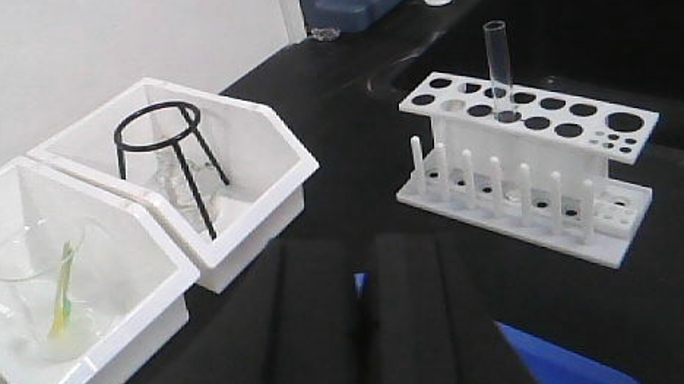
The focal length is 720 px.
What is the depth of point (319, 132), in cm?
85.8
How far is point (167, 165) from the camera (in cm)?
70.7
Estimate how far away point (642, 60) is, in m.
1.115
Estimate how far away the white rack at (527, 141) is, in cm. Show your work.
Actual size ~ 13.8 cm
Endpoints: (507, 235), (539, 89)
Size in pixels = sqrt((539 - 507)**2 + (235 - 89)**2) = 149 px
Depth = focal length * actual size / size in pixels = 720 * 13.8 / 149 = 66.7 cm
